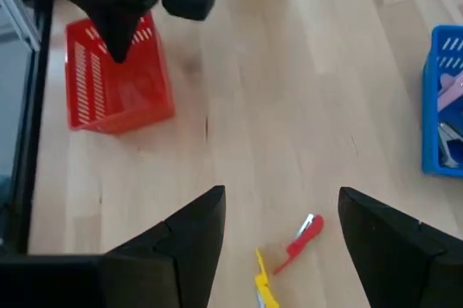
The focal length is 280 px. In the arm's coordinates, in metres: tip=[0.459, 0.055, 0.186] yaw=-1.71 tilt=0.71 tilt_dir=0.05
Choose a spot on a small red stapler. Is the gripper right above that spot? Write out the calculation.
Small red stapler: pixel (300, 239)
Going straight down, the gripper lands at: (298, 231)
Error right in the image ≈ 0.002 m
Error up in the image ≈ -0.008 m
Image right, in the arm's axes = (cos(yaw), sin(yaw)) = (cos(-1.71), sin(-1.71)) = (-0.139, -0.990)
Image up, in the arm's axes = (-sin(yaw), cos(yaw)) = (0.990, -0.139)
Move = error right * image right + error up * image up = 0.002 * (-0.139, -0.990) + (-0.008) * (0.990, -0.139) = (-0.008, -0.001) m
Goal = tip + move = (0.459, 0.055) + (-0.008, -0.001) = (0.451, 0.054) m
Length of the move = sqrt((-0.008)^2 + (-0.001)^2) = 0.008 m
Lined up (within 0.02 m)? 0.008 < 0.02, so yes
